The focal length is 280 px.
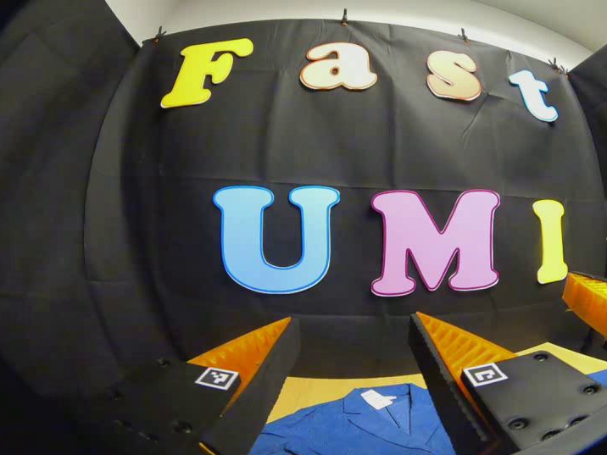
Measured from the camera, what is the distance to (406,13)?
697 millimetres

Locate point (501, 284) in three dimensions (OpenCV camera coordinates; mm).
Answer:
(549, 201, 605)

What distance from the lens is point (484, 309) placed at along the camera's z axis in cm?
61.4

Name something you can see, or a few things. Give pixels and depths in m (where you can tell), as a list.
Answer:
- blue buttoned fabric garment [361,438]
- yellow wooden table [314,391]: 0.610 m

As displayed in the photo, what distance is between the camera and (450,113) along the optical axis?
633 mm

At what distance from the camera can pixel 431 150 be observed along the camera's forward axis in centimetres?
64.3

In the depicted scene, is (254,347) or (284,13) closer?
(254,347)

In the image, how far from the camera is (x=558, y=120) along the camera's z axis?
1.812 feet

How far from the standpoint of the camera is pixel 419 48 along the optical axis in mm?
655

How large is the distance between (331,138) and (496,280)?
650 millimetres

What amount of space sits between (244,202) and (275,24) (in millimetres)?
725

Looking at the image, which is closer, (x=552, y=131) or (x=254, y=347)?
(x=254, y=347)

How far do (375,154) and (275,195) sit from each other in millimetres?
290

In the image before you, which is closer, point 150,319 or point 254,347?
point 254,347

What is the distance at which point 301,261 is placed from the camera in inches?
26.98

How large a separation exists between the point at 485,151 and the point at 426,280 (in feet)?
1.493

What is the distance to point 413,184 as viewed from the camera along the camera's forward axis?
651 millimetres

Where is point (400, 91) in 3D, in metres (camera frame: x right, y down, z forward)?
(0.270, -0.446, 0.655)
